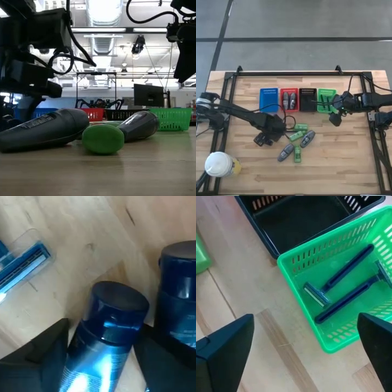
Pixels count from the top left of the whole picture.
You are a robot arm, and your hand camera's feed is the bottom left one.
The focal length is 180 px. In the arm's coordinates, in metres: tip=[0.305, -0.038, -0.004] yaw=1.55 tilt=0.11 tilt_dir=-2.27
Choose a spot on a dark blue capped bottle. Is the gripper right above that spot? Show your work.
Dark blue capped bottle: at (118, 313)
Spot straight below the gripper: (100, 326)
Error right in the image ≈ 0.007 m
Error up in the image ≈ 0.021 m
Image right, in the arm's axes = (cos(yaw), sin(yaw)) = (cos(1.55), sin(1.55)) = (0.021, 1.000)
Image up, in the arm's axes = (-sin(yaw), cos(yaw)) = (-1.000, 0.021)
Move = error right × image right + error up × image up = 0.007 × (0.021, 1.000) + 0.021 × (-1.000, 0.021) = (-0.021, 0.007) m
Goal = tip + move = (0.305, -0.038) + (-0.021, 0.007) = (0.284, -0.031) m
Length of the move = √((-0.021)² + 0.007²) = 0.022 m
Lined up (within 0.02 m)? 0.022 ≥ 0.02, so no
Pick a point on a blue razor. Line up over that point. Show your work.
Blue razor: at (6, 277)
Spot straight below the gripper: (100, 326)
Error right in the image ≈ -0.043 m
Error up in the image ≈ 0.034 m
Image right, in the arm's axes = (cos(yaw), sin(yaw)) = (cos(1.55), sin(1.55)) = (0.021, 1.000)
Image up, in the arm's axes = (-sin(yaw), cos(yaw)) = (-1.000, 0.021)
Move = error right × image right + error up × image up = -0.043 × (0.021, 1.000) + 0.034 × (-1.000, 0.021) = (-0.035, -0.042) m
Goal = tip + move = (0.305, -0.038) + (-0.035, -0.042) = (0.270, -0.080) m
Length of the move = √((-0.035)² + (-0.042)²) = 0.055 m
Lined up already (within 0.02 m)? 0.055 ≥ 0.02, so no
